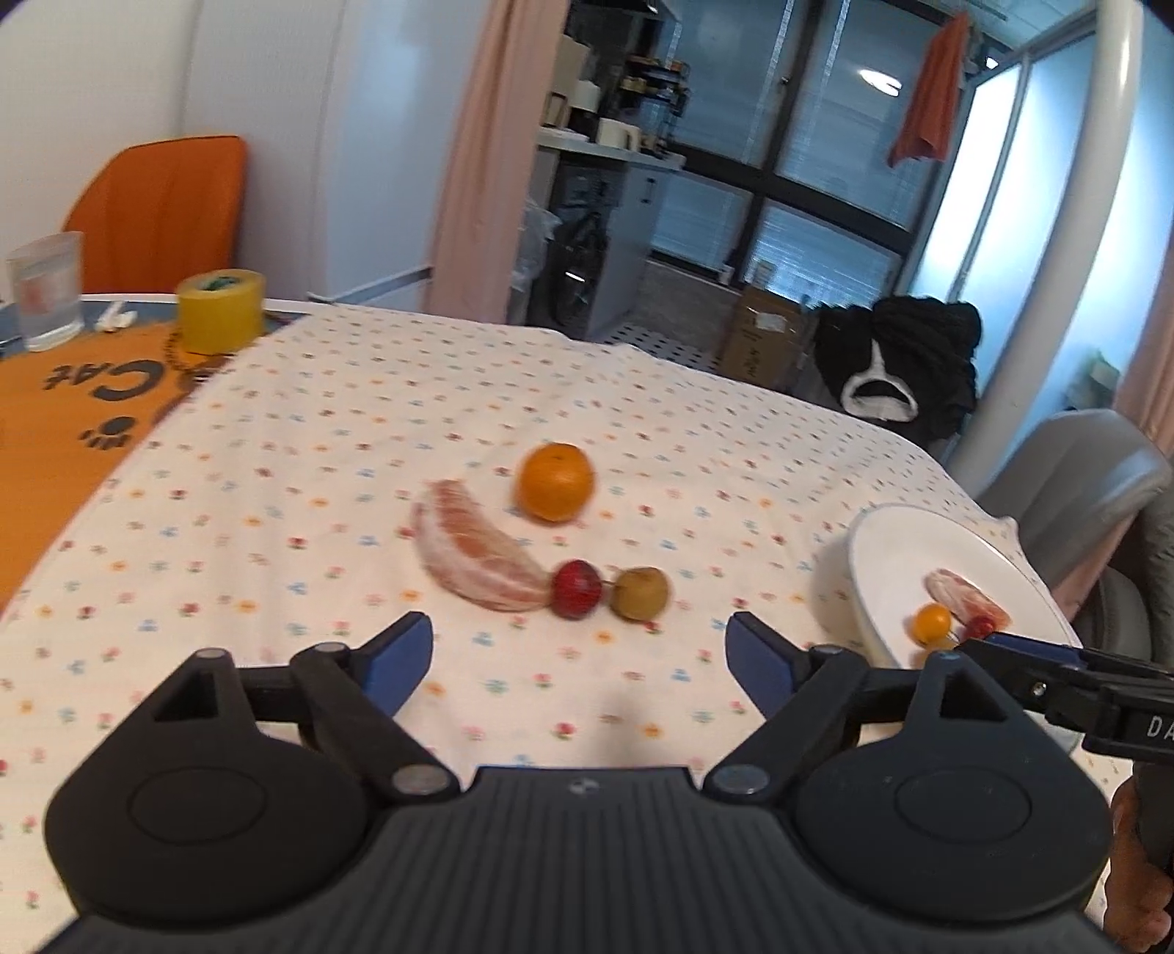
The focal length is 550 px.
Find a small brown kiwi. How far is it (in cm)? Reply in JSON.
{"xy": [637, 591], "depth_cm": 24.7}
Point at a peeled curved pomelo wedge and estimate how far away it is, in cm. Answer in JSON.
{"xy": [467, 555], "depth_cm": 23.6}
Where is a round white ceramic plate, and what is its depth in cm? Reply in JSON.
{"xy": [899, 544], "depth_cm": 32.2}
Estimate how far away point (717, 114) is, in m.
2.25
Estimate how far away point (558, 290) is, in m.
1.77
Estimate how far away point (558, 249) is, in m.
1.62
